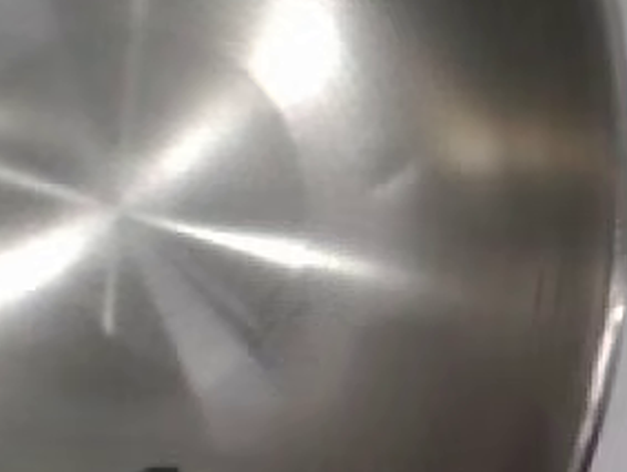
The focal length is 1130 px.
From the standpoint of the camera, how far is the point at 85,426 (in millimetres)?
269

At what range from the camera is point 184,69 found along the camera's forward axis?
10.20 inches

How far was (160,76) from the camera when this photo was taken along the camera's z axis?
0.857 feet

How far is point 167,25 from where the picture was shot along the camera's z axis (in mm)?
259

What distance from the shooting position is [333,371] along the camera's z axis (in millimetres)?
250

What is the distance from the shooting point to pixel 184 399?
0.859 feet

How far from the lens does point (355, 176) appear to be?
9.71 inches
